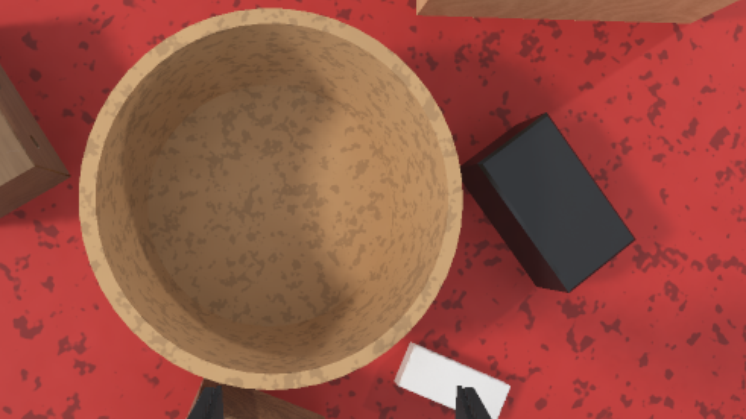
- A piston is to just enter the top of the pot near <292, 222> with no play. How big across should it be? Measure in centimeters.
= 11
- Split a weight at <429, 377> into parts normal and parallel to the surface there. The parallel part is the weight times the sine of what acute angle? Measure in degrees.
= 0
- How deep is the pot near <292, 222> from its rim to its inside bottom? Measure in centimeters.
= 6
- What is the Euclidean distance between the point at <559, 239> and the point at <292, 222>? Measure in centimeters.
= 10
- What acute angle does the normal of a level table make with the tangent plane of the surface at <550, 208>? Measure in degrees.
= 90
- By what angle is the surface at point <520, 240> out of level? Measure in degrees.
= 90
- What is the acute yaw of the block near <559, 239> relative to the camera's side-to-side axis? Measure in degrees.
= 54
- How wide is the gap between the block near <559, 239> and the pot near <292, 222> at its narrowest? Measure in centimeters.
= 2
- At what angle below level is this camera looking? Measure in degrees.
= 79
